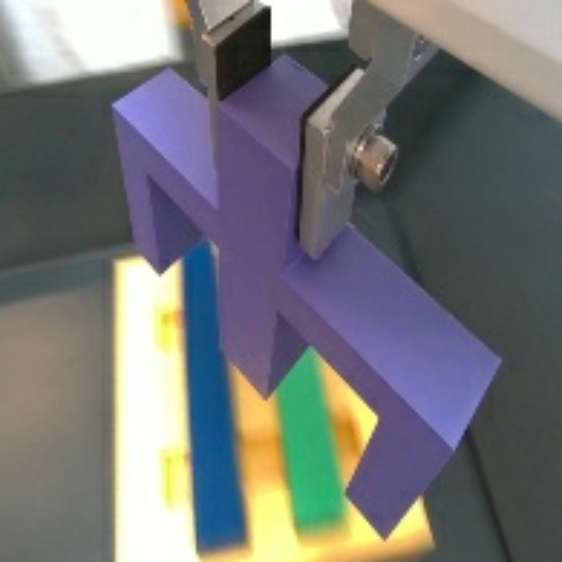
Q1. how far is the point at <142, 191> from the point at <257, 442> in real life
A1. 22.4 centimeters

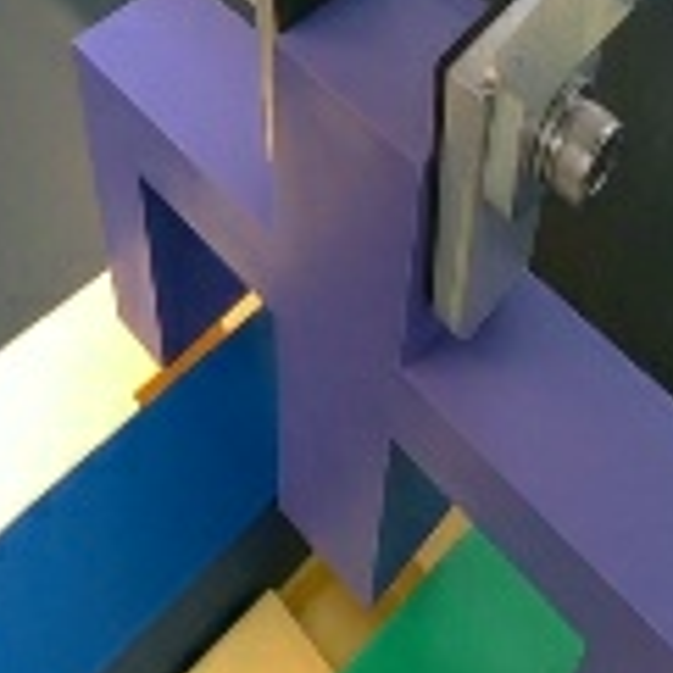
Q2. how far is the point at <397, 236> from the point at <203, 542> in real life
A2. 9.5 centimeters

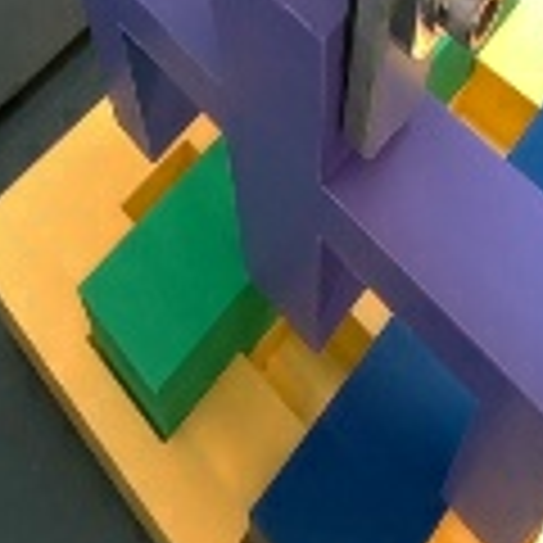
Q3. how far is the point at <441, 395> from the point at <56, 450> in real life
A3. 15.7 centimeters

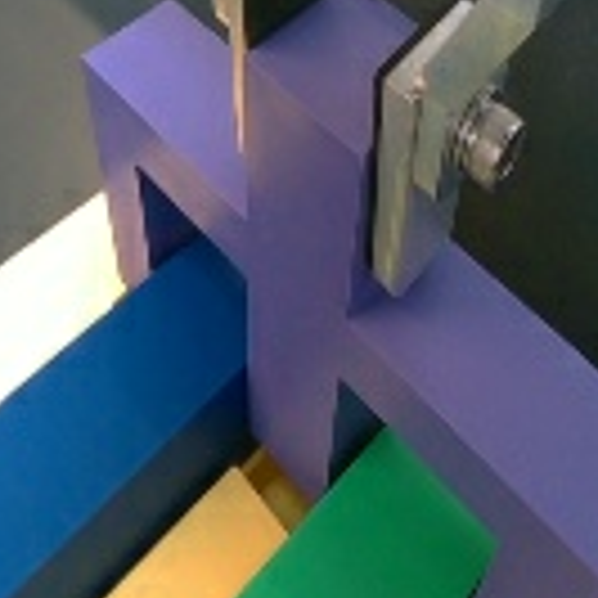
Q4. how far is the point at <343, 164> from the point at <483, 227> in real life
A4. 19.4 centimeters

